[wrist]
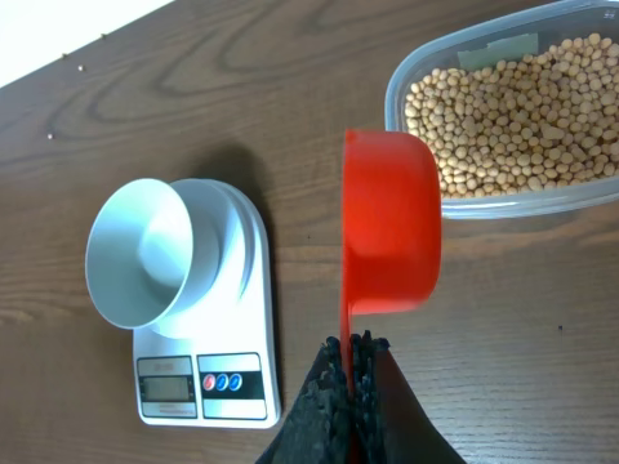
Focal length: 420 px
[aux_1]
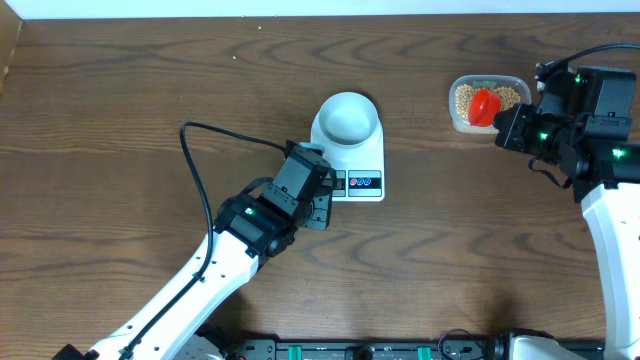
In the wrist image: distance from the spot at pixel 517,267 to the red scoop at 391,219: 23 centimetres
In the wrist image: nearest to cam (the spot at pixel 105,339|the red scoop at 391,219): The red scoop at 391,219
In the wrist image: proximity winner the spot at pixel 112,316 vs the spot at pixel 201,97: The spot at pixel 112,316
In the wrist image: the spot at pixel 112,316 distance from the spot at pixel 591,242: 36 centimetres
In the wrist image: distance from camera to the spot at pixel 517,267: 28 centimetres
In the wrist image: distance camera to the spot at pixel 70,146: 55 centimetres
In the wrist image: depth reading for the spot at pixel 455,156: 26 centimetres
